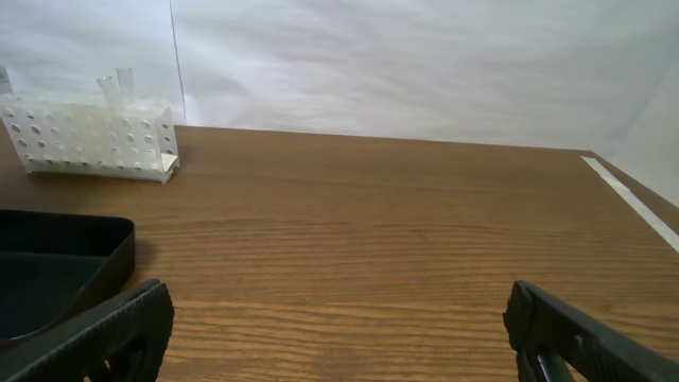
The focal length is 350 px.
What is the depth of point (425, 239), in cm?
40.9
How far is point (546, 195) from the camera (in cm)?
52.5
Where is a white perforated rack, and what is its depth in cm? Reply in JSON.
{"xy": [79, 134], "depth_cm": 41.5}
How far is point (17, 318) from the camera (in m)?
0.273
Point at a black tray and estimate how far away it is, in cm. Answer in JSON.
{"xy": [67, 253], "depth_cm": 33.6}
